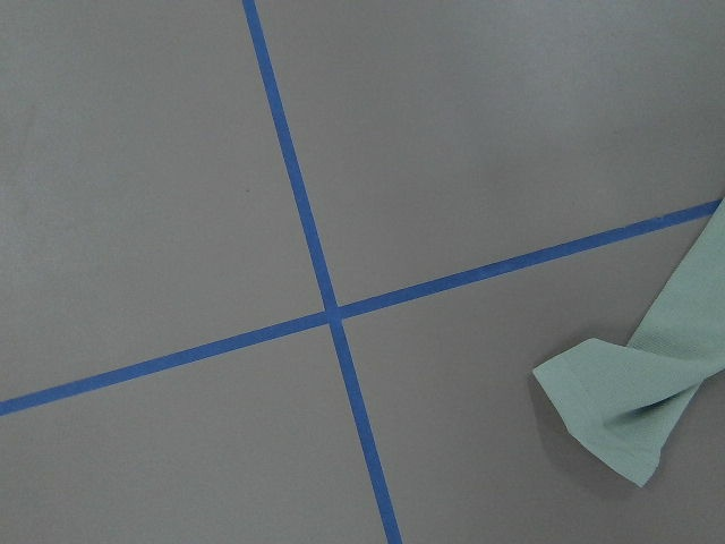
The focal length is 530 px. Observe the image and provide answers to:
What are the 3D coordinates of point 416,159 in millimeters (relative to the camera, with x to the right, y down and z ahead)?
(42, -92, 419)

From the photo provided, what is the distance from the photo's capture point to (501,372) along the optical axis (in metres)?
0.40

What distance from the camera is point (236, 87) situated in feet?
1.40

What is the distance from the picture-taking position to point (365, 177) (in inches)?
16.41

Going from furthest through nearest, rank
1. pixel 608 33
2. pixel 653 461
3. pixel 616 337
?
1. pixel 608 33
2. pixel 616 337
3. pixel 653 461

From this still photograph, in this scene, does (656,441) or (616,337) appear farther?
(616,337)

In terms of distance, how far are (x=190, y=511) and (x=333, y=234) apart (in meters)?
0.23

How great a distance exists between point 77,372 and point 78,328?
33 millimetres

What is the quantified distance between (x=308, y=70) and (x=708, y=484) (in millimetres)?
439

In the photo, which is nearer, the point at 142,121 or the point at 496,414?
the point at 496,414

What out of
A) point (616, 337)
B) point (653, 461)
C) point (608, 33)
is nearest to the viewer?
point (653, 461)

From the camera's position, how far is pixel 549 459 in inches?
15.18

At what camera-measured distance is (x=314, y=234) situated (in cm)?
41.0

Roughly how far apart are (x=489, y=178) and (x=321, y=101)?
0.15m

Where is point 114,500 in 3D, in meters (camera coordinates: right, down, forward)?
(-0.180, 0.164, 0.381)

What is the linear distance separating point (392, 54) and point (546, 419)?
0.31 meters

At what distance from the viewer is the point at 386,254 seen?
408mm

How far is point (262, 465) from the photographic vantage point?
0.39 metres

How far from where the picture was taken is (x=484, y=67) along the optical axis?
1.412ft

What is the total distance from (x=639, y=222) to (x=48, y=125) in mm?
477

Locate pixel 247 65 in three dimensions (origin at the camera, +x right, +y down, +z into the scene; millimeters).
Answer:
(-94, -172, 431)

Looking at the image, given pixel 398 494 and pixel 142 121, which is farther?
pixel 142 121

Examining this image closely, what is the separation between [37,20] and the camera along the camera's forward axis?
1.432 ft
